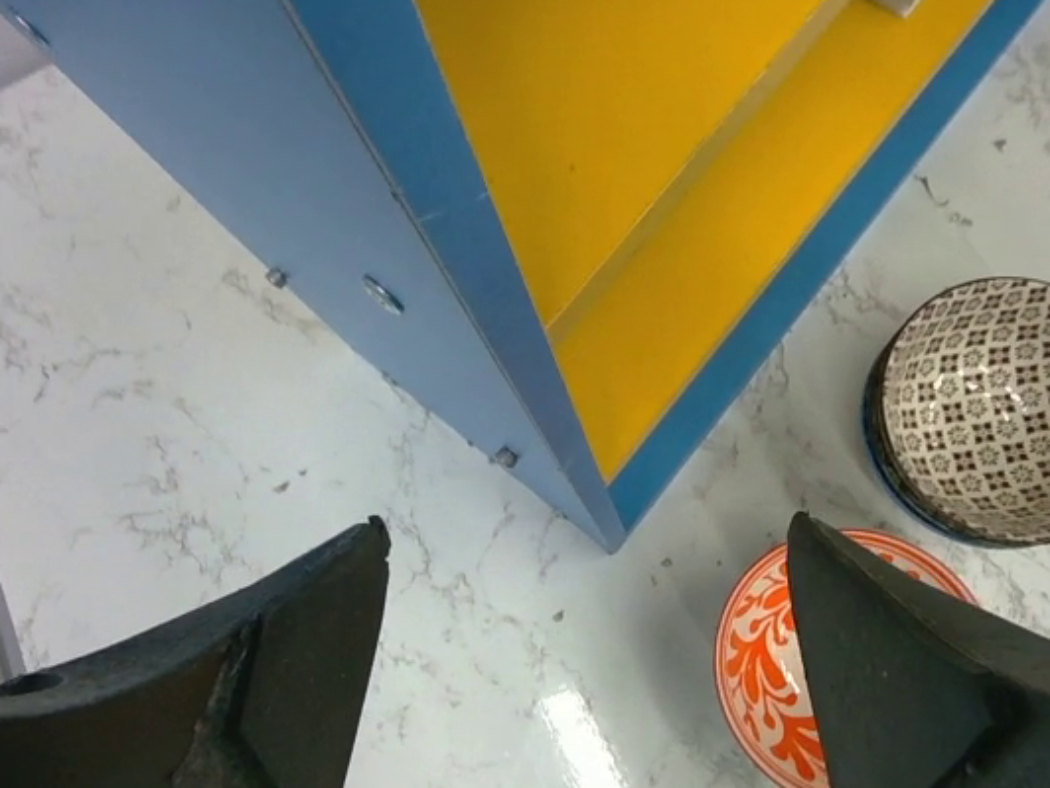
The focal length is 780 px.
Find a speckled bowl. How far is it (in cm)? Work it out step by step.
Position in the image: (1009, 401)
Edge pixels: (1011, 279), (1011, 546)
Span in pixels = 546 − 279 = 267 px
True span ≈ 11.7 cm
Distance from the camera = focal length × true span ÷ span in pixels = 780 × 11.7 ÷ 267 = 34.2 cm
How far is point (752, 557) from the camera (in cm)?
40.7
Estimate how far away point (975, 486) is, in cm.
32.2
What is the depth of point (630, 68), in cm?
16.7
